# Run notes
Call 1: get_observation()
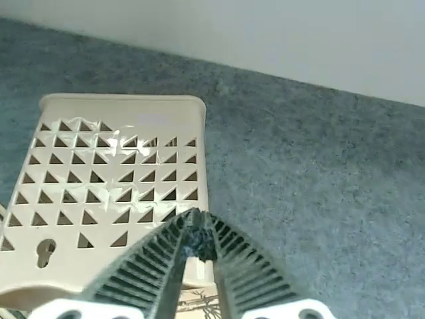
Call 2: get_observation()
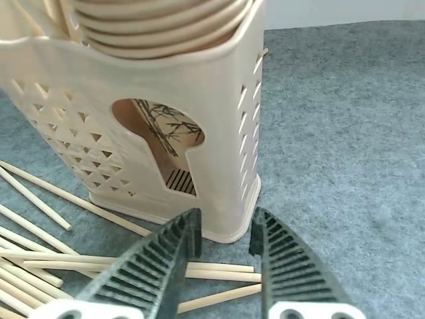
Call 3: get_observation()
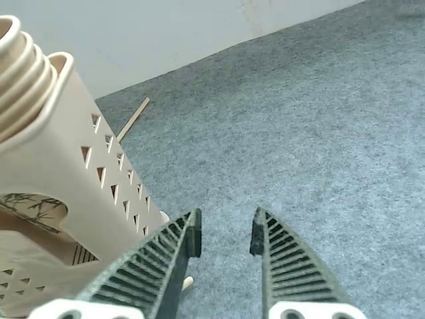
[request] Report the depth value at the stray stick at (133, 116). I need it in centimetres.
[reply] The range from the camera to the stray stick at (133, 116) is 39.1 cm.
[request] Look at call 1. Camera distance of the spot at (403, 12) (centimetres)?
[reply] The depth of the spot at (403, 12) is 28.7 cm.
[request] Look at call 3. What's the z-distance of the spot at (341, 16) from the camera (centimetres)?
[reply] As far as I can tell, the spot at (341, 16) is 46.7 cm from the camera.
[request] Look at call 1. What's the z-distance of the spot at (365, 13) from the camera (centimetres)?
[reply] The z-distance from the camera to the spot at (365, 13) is 29.7 cm.
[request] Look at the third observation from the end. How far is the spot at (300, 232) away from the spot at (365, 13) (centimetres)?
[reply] Going straight from the spot at (300, 232) to the spot at (365, 13) covers 22.5 cm.
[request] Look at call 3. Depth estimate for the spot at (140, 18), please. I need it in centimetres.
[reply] The spot at (140, 18) has a depth from the camera of 39.9 cm.
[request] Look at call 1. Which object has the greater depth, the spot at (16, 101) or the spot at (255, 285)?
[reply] Looking at the spot at (16, 101) and the spot at (255, 285), the one further back is the spot at (16, 101).
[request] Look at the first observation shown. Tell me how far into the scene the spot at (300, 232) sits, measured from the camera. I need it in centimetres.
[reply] The spot at (300, 232) sits 28.7 cm from the camera.
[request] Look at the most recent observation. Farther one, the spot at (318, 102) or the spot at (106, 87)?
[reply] Of the two, the spot at (318, 102) and the spot at (106, 87), the farther is the spot at (106, 87).
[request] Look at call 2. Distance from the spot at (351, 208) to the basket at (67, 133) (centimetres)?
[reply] The distance separating the basket at (67, 133) and the spot at (351, 208) is roughly 21.0 cm.
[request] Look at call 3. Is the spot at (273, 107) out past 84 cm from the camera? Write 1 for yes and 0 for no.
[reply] 0
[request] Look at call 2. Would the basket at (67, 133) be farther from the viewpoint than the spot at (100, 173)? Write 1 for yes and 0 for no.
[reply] 0
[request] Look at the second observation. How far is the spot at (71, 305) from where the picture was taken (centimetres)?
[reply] Relative to the camera, the spot at (71, 305) sits at a depth of 7.2 cm.
